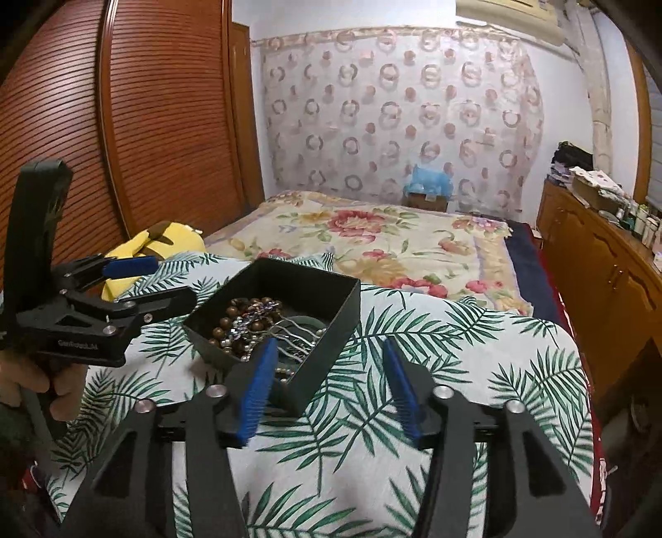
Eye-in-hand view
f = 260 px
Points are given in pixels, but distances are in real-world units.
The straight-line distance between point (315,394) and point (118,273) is 20.7 cm.
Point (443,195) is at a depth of 168.2 cm.
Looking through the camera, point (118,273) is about 16.8 cm away.
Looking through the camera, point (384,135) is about 172.1 cm away.
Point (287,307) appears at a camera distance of 29.3 cm.
